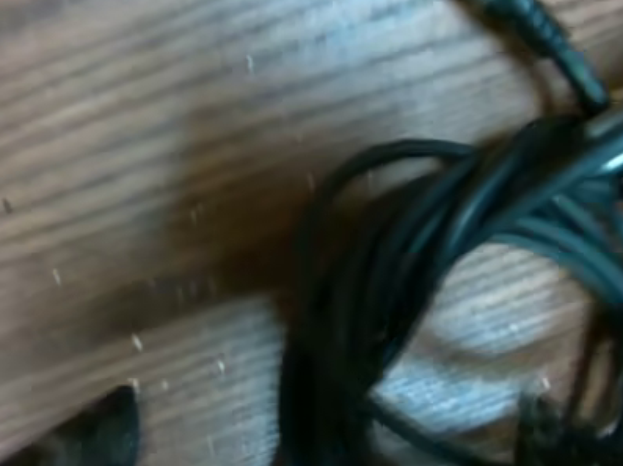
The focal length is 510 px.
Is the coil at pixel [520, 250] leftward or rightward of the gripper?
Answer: right
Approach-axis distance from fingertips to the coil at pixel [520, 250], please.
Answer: around 3.4 centimetres
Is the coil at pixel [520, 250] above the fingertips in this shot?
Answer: yes
